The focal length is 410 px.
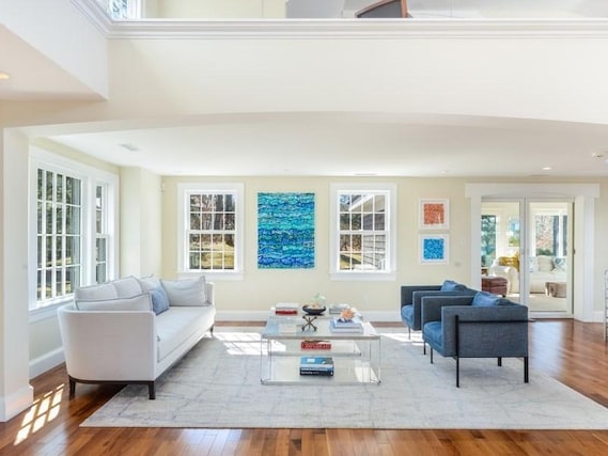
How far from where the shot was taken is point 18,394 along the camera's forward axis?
314cm

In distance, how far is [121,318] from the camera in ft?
11.2

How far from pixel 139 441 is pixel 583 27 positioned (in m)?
4.17

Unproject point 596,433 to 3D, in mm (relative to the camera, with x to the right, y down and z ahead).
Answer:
(2086, 1463, 3013)

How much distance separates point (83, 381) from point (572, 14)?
5.36m

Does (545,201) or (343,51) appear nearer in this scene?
(343,51)

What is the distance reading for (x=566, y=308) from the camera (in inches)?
285

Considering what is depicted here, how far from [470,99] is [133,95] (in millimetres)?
2397

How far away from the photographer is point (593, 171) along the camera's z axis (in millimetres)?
6364

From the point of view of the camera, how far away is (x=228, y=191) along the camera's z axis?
6.88 metres

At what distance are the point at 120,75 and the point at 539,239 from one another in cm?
689

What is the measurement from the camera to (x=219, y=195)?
694 centimetres

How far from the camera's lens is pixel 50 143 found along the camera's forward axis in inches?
168

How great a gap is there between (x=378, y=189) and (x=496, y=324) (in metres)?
3.52

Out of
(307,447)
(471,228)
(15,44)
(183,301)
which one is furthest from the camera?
(471,228)

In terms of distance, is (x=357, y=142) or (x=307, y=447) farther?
(x=357, y=142)

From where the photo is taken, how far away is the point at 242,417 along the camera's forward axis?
124 inches

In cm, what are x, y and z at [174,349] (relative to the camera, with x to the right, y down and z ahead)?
(-126, 118, 399)

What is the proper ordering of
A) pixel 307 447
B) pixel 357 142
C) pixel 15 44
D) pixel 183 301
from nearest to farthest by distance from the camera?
pixel 15 44 < pixel 307 447 < pixel 357 142 < pixel 183 301

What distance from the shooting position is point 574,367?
4.49 meters

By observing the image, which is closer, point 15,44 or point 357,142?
point 15,44

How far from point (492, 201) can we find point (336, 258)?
2844 mm

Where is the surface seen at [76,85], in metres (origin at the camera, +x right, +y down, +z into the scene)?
(-1.48, -0.93, 2.66)
